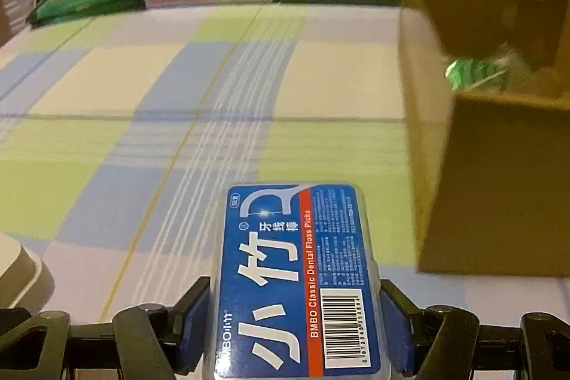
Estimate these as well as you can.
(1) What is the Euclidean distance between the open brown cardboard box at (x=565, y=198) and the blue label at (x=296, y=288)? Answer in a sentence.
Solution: The distance of the open brown cardboard box from the blue label is about 17.9 cm.
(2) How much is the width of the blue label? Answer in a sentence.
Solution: The width of the blue label is 4.2 cm.
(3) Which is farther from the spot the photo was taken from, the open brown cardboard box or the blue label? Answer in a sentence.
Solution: Of the open brown cardboard box and the blue label, the one with the larger depth is the open brown cardboard box.
